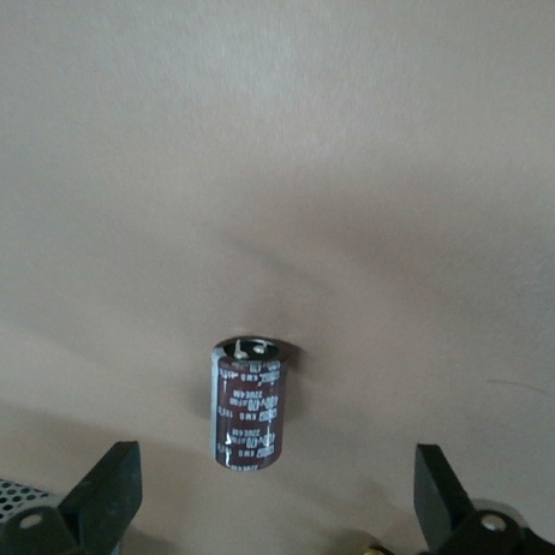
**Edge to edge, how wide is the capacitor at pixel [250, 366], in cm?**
2.7 cm

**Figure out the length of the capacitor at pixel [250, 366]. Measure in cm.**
5.2 cm

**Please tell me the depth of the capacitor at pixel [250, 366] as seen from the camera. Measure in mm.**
171 mm

